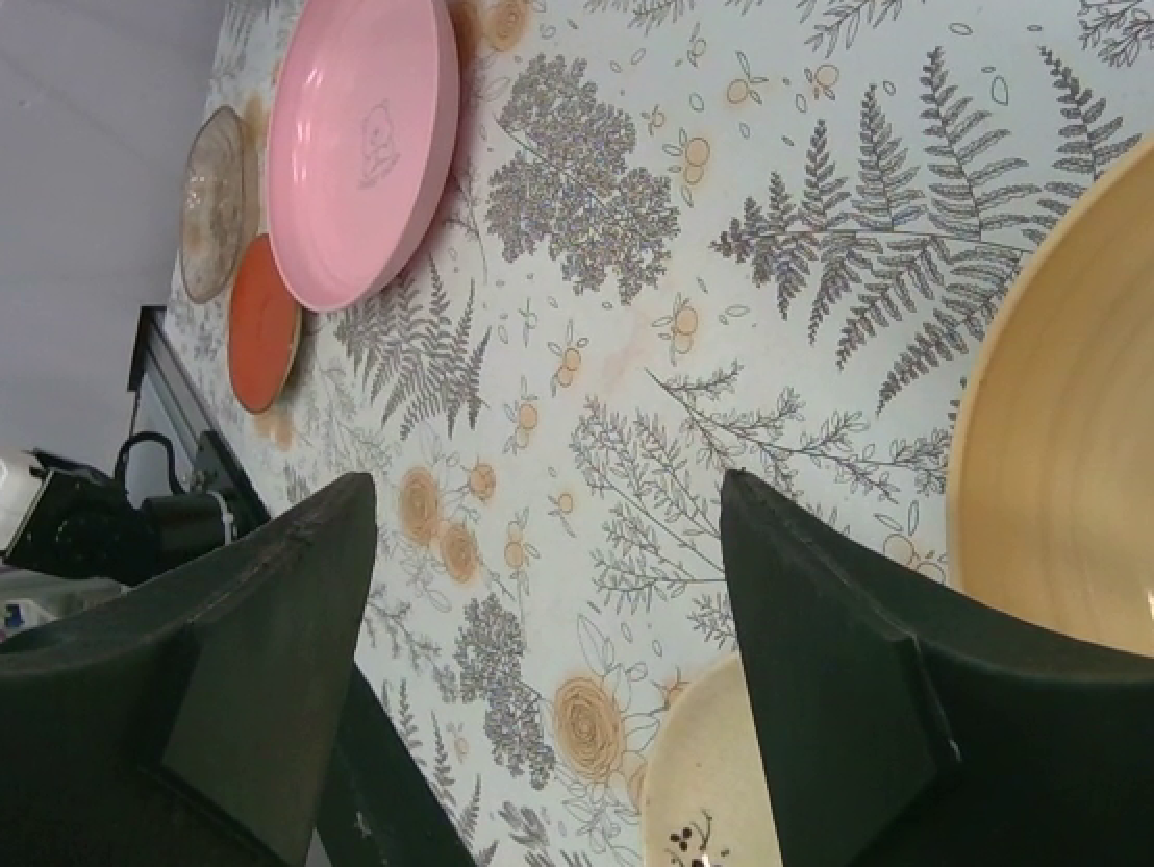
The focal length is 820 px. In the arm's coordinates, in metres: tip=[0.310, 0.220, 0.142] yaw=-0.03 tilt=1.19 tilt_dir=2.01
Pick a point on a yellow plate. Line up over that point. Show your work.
Yellow plate: at (1084, 478)
Going straight down, the gripper lands at: (888, 482)
Gap right in the picture ≈ 0.052 m
Gap up in the picture ≈ 0.003 m
Picture right, in the arm's axes = (cos(yaw), sin(yaw)) = (cos(-0.03), sin(-0.03)) = (1.000, -0.030)
Picture up, in the arm's axes = (-sin(yaw), cos(yaw)) = (0.030, 1.000)
Move = gap right * picture right + gap up * picture up = 0.052 * (1.000, -0.030) + 0.003 * (0.030, 1.000) = (0.052, 0.001) m
Target = tip + move = (0.310, 0.220) + (0.052, 0.001) = (0.362, 0.221) m
Length of the move = sqrt(0.052^2 + 0.001^2) = 0.052 m
Lined up already (within 0.02 m)? 0.052 >= 0.02, so no
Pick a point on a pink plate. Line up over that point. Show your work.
Pink plate: at (361, 136)
Going straight down, the gripper lands at: (888, 482)
Gap right in the picture ≈ -0.301 m
Gap up in the picture ≈ 0.193 m
Picture right, in the arm's axes = (cos(yaw), sin(yaw)) = (cos(-0.03), sin(-0.03)) = (1.000, -0.030)
Picture up, in the arm's axes = (-sin(yaw), cos(yaw)) = (0.030, 1.000)
Move = gap right * picture right + gap up * picture up = -0.301 * (1.000, -0.030) + 0.193 * (0.030, 1.000) = (-0.295, 0.202) m
Target = tip + move = (0.310, 0.220) + (-0.295, 0.202) = (0.015, 0.422) m
Length of the move = sqrt((-0.295)^2 + 0.202^2) = 0.358 m
Lined up already (within 0.02 m)? 0.358 >= 0.02, so no
